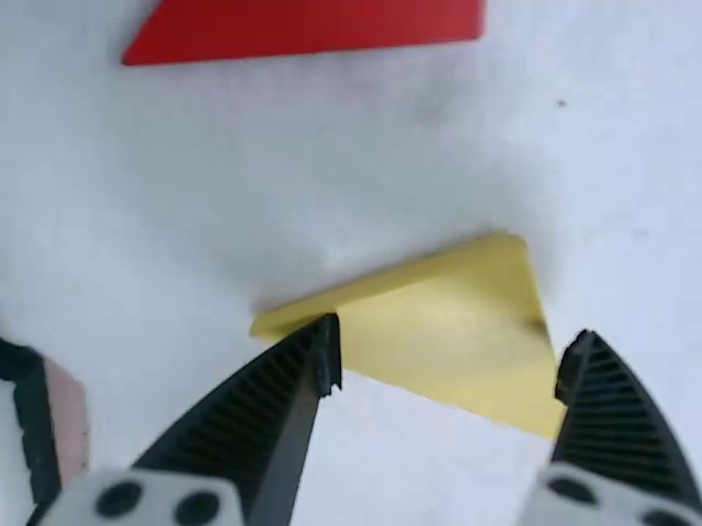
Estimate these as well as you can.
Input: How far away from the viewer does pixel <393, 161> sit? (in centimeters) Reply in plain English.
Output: The distance between the lens and pixel <393, 161> is 11.6 centimeters.
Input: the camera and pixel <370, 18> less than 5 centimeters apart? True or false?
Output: false
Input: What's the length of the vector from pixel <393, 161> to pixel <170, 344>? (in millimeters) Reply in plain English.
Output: The real-world distance between pixel <393, 161> and pixel <170, 344> is approximately 82 millimeters.
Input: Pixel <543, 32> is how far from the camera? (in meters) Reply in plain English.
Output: From the lens, pixel <543, 32> is about 0.105 meters away.
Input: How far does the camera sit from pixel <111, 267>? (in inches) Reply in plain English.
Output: The distance from the camera to pixel <111, 267> is 5.1 inches.
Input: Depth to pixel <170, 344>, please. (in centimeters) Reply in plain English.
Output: The distance from the camera to pixel <170, 344> is 14.1 centimeters.
